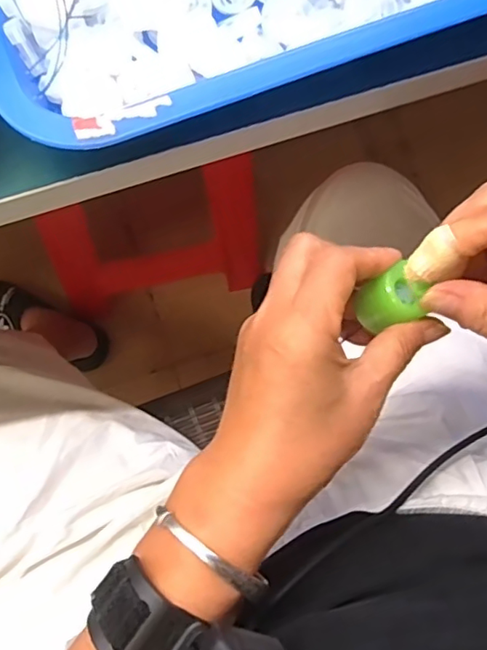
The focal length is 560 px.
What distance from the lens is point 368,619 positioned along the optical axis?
0.795ft

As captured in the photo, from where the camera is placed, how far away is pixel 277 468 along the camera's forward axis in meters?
0.244

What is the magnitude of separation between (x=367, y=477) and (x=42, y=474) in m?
0.253

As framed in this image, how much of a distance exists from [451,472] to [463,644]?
17.6 centimetres

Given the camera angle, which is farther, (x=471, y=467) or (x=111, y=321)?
(x=111, y=321)

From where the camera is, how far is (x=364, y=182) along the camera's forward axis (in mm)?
567

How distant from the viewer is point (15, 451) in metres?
0.450

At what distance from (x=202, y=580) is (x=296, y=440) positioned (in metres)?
0.072

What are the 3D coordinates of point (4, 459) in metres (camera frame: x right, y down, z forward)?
(-0.195, 0.109, 0.446)

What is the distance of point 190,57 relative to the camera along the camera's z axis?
0.274 metres

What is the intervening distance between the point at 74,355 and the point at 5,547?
21.72 inches

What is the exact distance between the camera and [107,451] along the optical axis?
471 millimetres

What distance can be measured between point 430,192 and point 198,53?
1157 millimetres

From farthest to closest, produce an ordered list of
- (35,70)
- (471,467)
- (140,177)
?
1. (471,467)
2. (140,177)
3. (35,70)

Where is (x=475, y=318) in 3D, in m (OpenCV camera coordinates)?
(0.102, -0.003, 0.254)

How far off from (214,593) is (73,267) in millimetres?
685

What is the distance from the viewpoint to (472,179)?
1313 mm

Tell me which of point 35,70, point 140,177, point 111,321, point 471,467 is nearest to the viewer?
point 35,70

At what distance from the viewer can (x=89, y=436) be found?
473mm

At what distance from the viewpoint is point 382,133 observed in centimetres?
110.4

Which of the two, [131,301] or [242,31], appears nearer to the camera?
[242,31]

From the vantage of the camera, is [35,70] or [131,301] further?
[131,301]

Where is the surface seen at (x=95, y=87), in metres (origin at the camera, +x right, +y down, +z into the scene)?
(-0.067, -0.108, 0.246)
